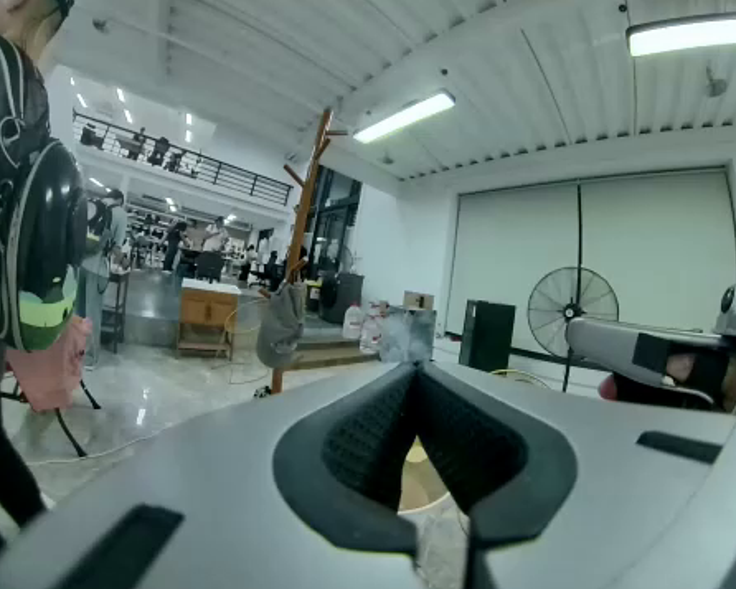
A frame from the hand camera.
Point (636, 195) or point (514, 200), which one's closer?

Point (636, 195)

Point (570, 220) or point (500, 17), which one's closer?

Point (500, 17)

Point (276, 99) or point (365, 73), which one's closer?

Point (365, 73)

